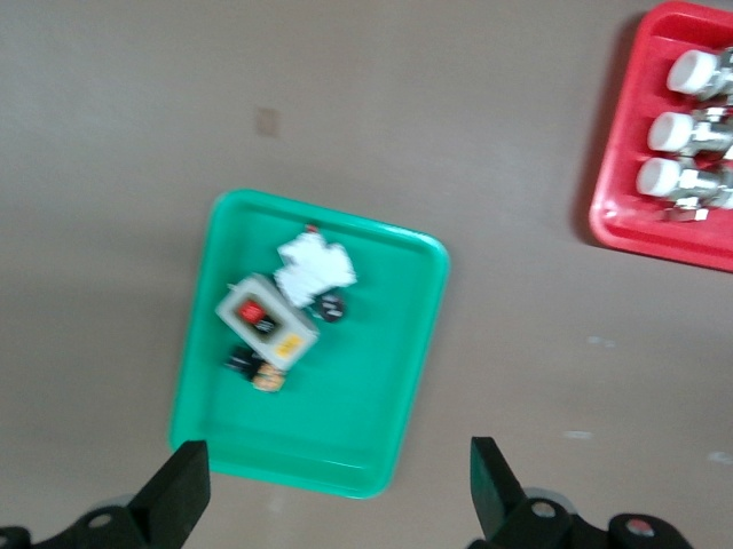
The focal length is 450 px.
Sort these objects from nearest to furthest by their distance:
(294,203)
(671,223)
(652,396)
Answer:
(294,203) < (671,223) < (652,396)

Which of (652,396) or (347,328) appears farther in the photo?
(652,396)

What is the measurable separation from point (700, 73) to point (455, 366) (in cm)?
41.3

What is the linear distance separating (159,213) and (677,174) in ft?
1.884

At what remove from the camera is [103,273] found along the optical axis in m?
0.505

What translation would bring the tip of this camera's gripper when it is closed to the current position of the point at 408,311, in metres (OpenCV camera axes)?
(0.056, -0.024, 0.363)

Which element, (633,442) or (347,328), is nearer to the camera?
(347,328)

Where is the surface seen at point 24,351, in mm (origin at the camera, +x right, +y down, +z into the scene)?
(-405, 85, 516)

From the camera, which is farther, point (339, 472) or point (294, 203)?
point (339, 472)

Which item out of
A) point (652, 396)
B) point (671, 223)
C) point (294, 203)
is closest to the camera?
point (294, 203)

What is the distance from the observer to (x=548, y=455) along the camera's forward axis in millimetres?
574

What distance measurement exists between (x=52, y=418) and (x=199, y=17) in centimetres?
49.4

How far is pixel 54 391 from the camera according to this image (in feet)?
1.726

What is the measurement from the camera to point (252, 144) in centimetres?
48.8

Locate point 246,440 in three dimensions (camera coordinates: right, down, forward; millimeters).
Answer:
(-152, 200, 546)

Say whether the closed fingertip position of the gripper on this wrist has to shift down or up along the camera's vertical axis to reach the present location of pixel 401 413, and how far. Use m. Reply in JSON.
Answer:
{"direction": "down", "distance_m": 0.097}

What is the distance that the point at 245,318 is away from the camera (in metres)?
0.467

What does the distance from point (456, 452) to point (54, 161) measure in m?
0.581

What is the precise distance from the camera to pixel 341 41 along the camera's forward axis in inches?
18.68

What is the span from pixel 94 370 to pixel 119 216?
7.35 inches

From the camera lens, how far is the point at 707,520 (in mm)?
602

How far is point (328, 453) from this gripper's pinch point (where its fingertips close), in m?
0.421

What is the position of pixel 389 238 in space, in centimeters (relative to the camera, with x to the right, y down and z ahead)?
(2.3, -4.7, 50.5)

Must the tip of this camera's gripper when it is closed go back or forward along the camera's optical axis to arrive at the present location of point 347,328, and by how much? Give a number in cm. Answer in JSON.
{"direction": "forward", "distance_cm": 36.4}

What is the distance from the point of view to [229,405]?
537 mm

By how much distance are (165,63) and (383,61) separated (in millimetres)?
233

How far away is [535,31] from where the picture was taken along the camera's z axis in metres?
0.483
